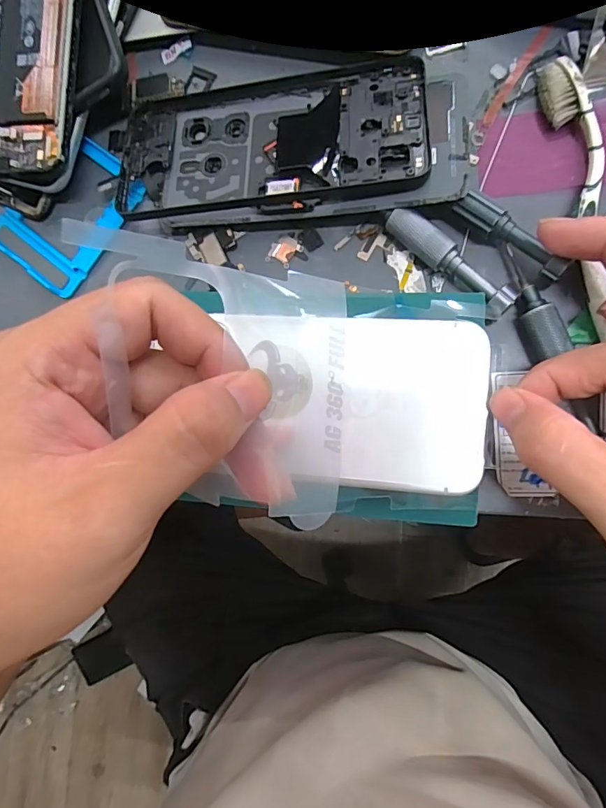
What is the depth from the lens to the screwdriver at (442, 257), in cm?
22.7
